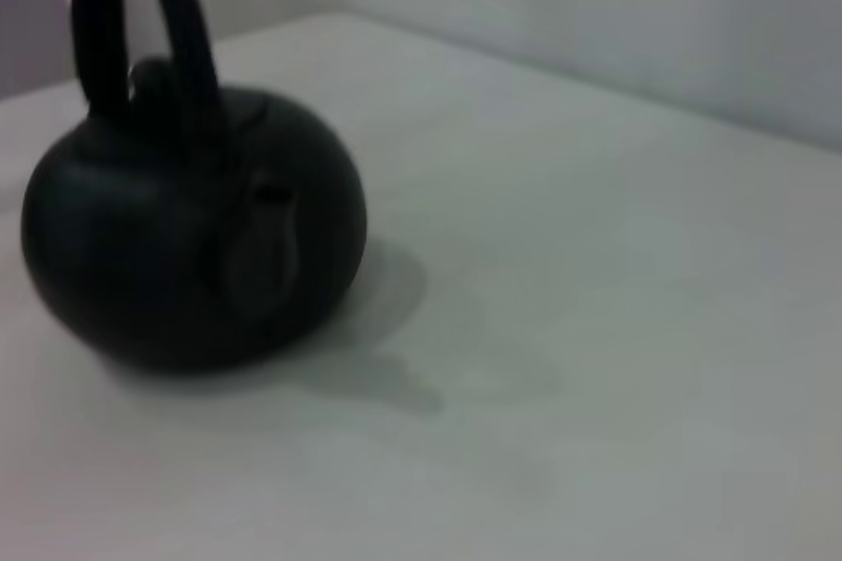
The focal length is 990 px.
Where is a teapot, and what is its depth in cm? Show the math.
Pixel: (195, 226)
Edge pixels: (64, 137), (365, 204)
Apparent size = √((365 - 64)² + (204 - 137)²) = 308 px
Actual size ≈ 11.4 cm
Depth = focal length · actual size / apparent size = 990 · 11.4 / 308 = 36.6 cm
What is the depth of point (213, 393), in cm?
37.6
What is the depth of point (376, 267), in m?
0.446
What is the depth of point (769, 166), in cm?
47.8
